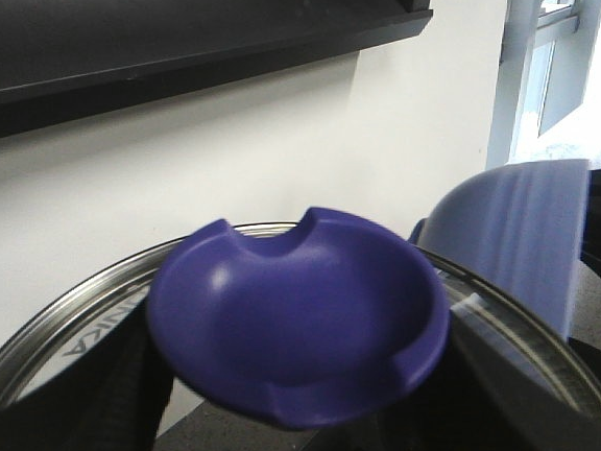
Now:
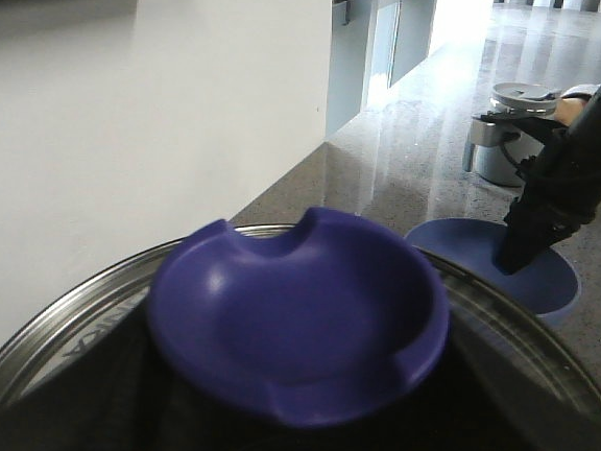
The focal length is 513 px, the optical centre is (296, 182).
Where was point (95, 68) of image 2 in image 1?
[325, 119]
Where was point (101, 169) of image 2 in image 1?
[319, 196]
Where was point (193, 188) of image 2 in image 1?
[377, 215]
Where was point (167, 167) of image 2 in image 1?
[361, 197]
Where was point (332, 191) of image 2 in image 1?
hidden
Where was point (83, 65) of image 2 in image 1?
[318, 117]
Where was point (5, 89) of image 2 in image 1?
[274, 135]
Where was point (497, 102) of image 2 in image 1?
out of view
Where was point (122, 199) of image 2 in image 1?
hidden
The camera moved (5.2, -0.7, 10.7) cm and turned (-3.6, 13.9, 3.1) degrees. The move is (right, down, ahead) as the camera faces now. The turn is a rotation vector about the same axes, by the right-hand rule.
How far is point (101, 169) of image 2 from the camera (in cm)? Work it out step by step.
In image 1: (319, 196)
Lens distortion: small
With the camera's turn undone = (319, 196) rotated by (3.6, -13.9, -3.1) degrees = (193, 166)
Disparity in x = 193 - 101 = 92 px
Pixels from centre = 193 - 296 = -103 px
Depth = (focal length · move right - pixels from centre · move ahead) / disparity = (513 · 5.2 - (-103) · 10.7) / 92 = (2667.6 - (-1102.1)) / 92 = 3769.7 / 92 = 41.0 cm
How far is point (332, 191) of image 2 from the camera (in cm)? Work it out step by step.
In image 1: hidden, so can't triangulate
Depth by eye ≈ 68.8 cm
